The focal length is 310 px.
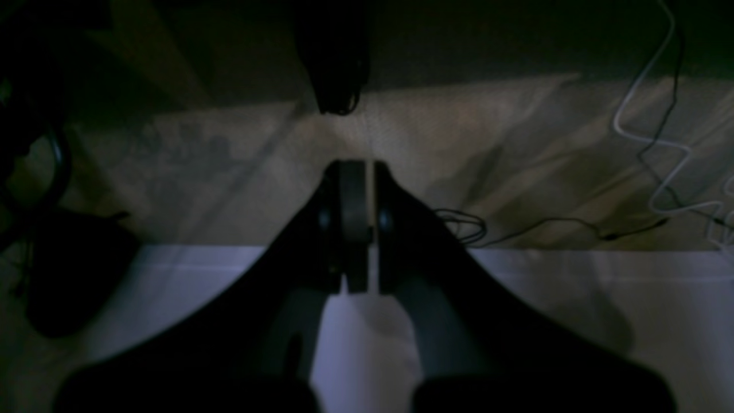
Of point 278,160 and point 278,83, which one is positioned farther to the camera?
point 278,160

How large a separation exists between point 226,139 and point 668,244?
51.38 inches

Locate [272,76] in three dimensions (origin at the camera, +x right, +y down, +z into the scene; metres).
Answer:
(-0.175, -0.239, 0.574)

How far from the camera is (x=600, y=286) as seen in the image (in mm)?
975

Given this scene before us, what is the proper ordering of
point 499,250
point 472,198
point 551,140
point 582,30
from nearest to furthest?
point 582,30 < point 551,140 < point 472,198 < point 499,250

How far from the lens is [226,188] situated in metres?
0.850

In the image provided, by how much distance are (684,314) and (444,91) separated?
101.7 centimetres

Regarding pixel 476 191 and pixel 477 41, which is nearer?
pixel 477 41

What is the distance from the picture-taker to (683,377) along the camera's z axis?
835mm

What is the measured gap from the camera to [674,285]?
0.962 m

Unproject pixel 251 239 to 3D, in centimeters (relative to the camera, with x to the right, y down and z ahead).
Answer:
(-39.5, 11.0, 106.5)

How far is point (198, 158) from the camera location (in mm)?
759

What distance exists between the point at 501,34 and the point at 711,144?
555 millimetres

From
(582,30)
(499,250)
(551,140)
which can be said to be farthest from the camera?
(499,250)

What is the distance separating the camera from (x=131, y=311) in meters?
1.051

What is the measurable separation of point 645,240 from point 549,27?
829mm

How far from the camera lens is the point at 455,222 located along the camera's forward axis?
3.029 feet

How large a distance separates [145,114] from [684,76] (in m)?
1.037

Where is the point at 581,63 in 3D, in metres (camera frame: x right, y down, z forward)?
(0.367, -0.246, 0.536)

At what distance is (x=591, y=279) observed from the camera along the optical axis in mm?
987

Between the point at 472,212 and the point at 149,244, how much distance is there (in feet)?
3.696

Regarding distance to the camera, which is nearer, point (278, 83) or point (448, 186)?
point (278, 83)

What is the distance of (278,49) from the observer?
0.530m
